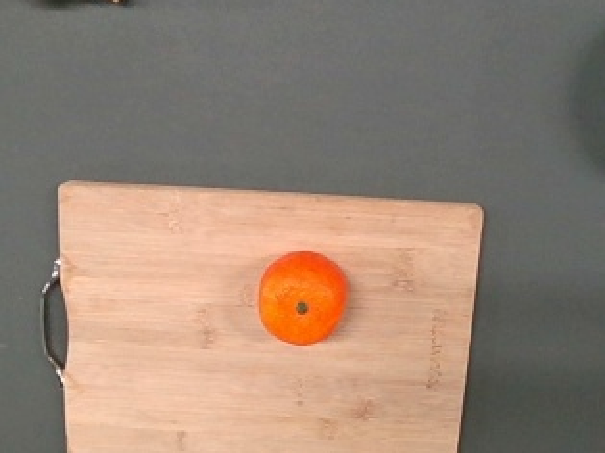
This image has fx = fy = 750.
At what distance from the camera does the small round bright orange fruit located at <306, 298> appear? 0.534 metres
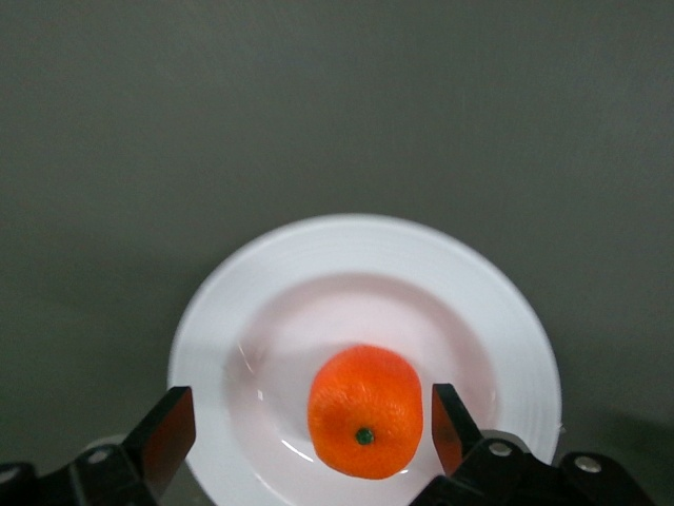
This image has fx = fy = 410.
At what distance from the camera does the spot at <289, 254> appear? 0.243 metres
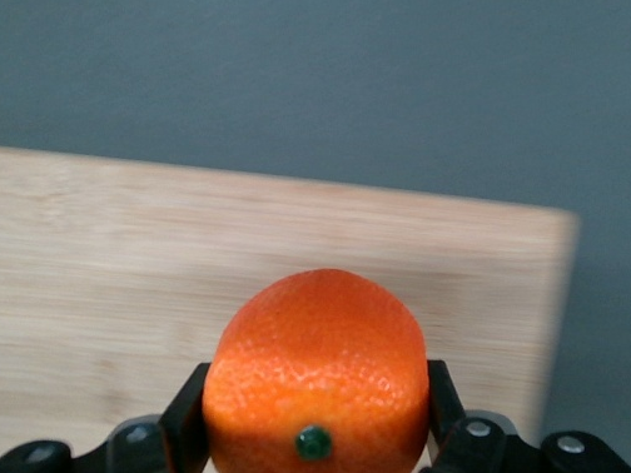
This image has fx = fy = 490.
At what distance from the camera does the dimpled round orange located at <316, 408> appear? 0.119 metres
